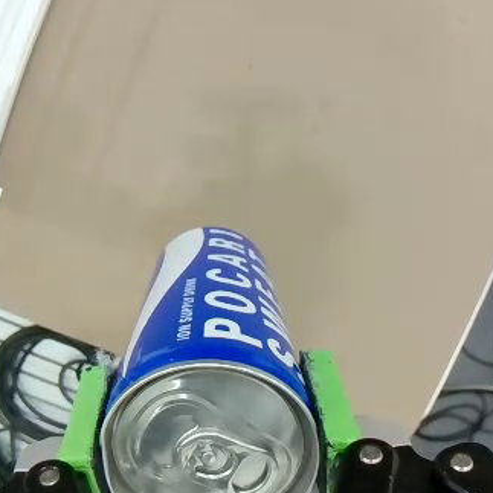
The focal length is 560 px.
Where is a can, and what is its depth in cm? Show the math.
Pixel: (209, 382)
Opposite edges: (113, 383), (307, 383)
Span in pixels = 307 − 113 = 194 px
Physical span ≈ 4.2 cm
Distance = focal length × physical span ÷ span in pixels = 560 × 4.2 ÷ 194 = 12.1 cm
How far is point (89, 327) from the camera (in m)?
0.51
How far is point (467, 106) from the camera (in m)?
0.50
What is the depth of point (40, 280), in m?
0.50
